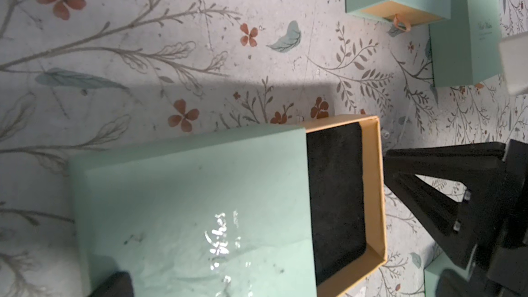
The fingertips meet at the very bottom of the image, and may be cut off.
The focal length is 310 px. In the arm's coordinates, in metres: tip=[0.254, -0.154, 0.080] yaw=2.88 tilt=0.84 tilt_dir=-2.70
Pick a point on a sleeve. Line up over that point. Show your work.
Sleeve: pixel (194, 219)
Spot straight below the gripper: (240, 262)
Offset right in the picture ≈ -0.018 m
Offset up in the picture ≈ 0.018 m
Picture right, in the arm's axes = (cos(yaw), sin(yaw)) = (cos(2.88), sin(2.88)) = (-0.966, 0.259)
Picture up, in the arm's axes = (-sin(yaw), cos(yaw)) = (-0.259, -0.966)
Move = offset right · picture right + offset up · picture up = -0.018 · (-0.966, 0.259) + 0.018 · (-0.259, -0.966) = (0.013, -0.022) m
New position = tip + move = (0.254, -0.154) + (0.013, -0.022) = (0.267, -0.176) m
Distance to move = √(0.013² + (-0.022)²) = 0.026 m
Lined up already (within 0.02 m)? 0.026 ≥ 0.02, so no
